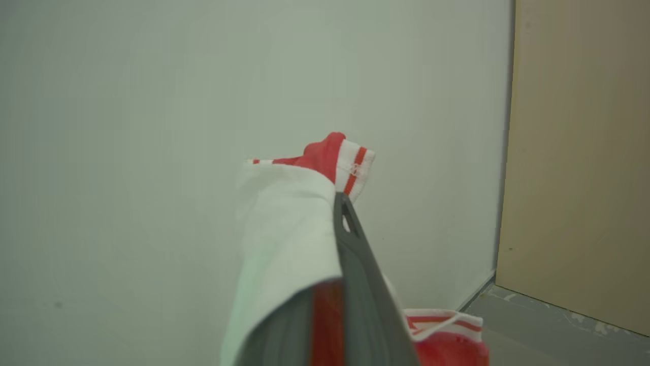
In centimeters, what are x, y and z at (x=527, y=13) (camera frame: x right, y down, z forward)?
(70.2, -62.6, 79.9)

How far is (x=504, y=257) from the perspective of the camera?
1033mm

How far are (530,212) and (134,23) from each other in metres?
1.248

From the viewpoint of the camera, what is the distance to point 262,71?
39.0cm

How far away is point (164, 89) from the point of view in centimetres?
32.1

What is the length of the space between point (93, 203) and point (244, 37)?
30.7 cm

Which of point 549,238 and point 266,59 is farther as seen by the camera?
point 549,238

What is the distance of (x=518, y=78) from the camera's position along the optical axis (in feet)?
2.816

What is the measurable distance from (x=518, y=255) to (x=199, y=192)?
3.914 feet

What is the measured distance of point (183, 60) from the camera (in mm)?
327

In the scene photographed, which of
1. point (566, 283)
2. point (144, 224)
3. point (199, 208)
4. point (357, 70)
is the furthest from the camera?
point (566, 283)

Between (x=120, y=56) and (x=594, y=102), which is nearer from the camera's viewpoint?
(x=120, y=56)

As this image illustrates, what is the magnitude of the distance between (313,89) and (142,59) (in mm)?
257

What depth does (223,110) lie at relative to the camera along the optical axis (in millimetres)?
368

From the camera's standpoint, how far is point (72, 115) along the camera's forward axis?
273 millimetres

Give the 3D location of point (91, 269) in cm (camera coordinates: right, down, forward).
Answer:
(-29.7, 9.6, 29.9)

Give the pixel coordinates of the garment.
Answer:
(289, 229)

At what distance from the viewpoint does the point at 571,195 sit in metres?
0.817
